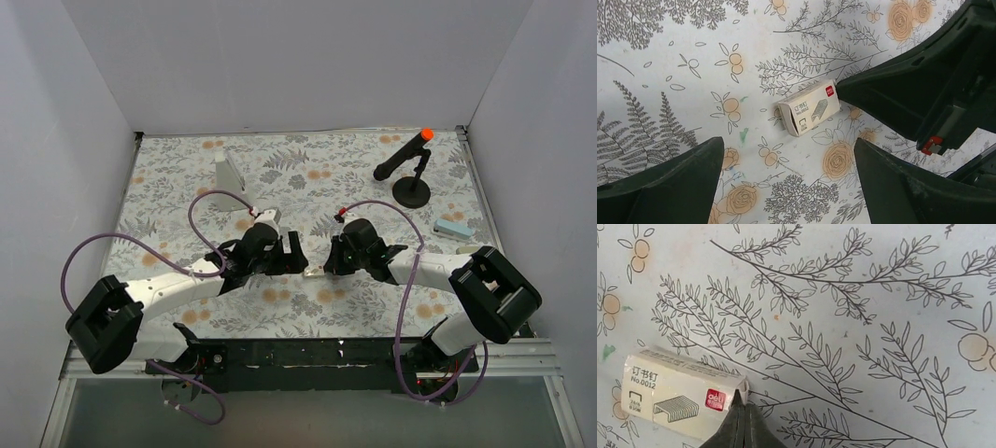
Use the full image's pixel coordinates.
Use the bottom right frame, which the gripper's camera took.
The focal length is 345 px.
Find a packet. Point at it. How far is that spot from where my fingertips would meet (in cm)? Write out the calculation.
Where the fingertips would meet: pixel (745, 412), depth ≈ 14.9 cm
Packet: pixel (678, 395), depth ≈ 15.2 cm
Ahead = object depth − fingertip depth = 15.2 − 14.9 = 0.3 cm
Right of the fingertips ≈ -2.9 cm
Down from the fingertips ≈ -0.7 cm
Straight-line distance = √(ahead² + right² + down²) = √(0.3² + (-2.9)² + (-0.7)²) = 3.0 cm
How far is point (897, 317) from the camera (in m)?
0.125
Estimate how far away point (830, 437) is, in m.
0.145
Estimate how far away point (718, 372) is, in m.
0.158
